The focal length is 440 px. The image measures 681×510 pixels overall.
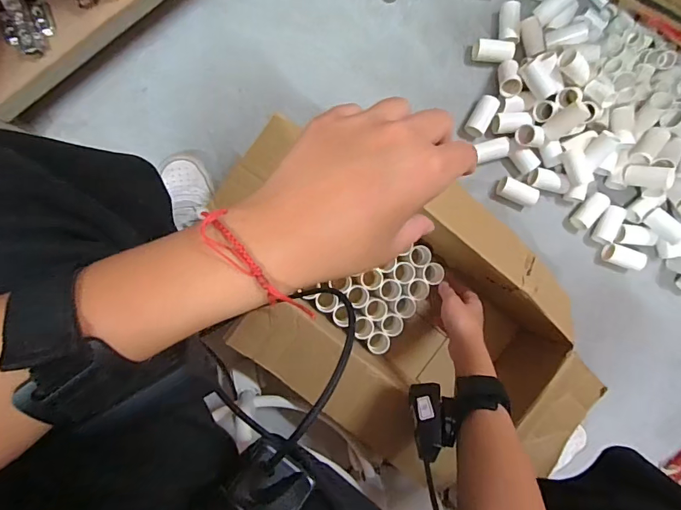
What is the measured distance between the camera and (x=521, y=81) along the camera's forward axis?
610mm

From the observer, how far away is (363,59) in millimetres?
635

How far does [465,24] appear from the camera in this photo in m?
0.644

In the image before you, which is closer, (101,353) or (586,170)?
(101,353)

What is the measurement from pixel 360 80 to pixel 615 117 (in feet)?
1.228

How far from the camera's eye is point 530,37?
2.087ft

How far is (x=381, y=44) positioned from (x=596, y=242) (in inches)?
17.22

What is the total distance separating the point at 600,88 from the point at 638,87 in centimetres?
6.1

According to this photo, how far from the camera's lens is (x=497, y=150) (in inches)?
24.74

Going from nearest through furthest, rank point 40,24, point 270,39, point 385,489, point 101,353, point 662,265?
point 101,353, point 40,24, point 385,489, point 270,39, point 662,265

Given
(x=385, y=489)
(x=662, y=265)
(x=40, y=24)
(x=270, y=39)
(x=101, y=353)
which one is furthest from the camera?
(x=662, y=265)

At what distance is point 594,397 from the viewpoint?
1.777 feet

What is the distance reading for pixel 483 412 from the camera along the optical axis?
395 mm

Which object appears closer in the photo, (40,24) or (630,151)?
(40,24)

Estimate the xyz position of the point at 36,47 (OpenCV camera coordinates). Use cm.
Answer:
(-32.7, -22.3, 47.1)

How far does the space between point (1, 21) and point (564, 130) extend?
2.271ft

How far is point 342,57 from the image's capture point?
24.85 inches

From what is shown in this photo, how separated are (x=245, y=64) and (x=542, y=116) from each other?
43.1 centimetres

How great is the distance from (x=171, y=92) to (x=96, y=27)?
124 mm

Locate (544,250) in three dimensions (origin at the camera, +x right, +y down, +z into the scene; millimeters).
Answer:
(317, -6, 681)

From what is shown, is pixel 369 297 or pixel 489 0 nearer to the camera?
pixel 369 297

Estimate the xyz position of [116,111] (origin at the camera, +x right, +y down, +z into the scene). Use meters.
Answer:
(-0.304, -0.196, 0.594)

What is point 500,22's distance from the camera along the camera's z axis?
63.7 centimetres
